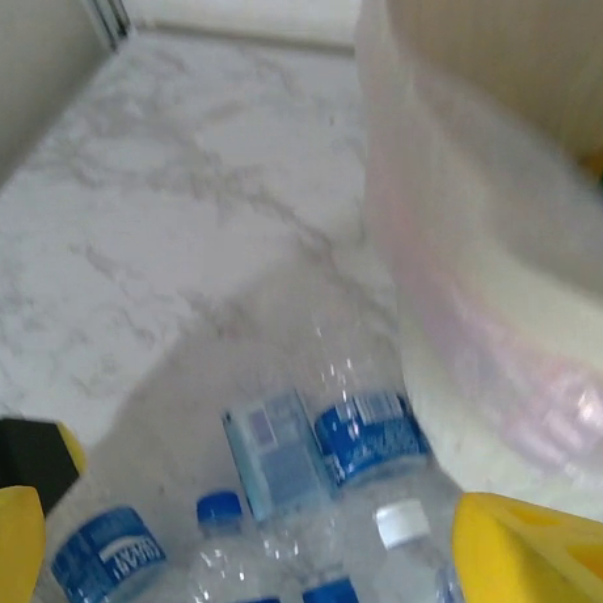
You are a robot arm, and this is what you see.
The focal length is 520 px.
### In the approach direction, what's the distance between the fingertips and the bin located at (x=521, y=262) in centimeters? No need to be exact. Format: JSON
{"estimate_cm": 3}

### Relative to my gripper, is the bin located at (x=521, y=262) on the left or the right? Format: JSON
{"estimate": "right"}

